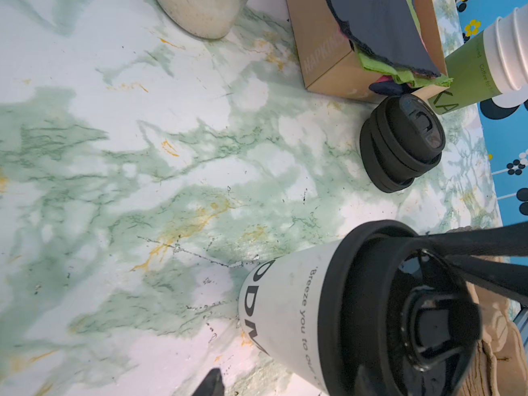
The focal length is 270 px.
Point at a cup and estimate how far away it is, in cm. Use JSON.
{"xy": [523, 49], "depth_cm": 30.8}
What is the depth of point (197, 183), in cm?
18.9
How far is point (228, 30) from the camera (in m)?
0.211
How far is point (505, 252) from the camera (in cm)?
10.8
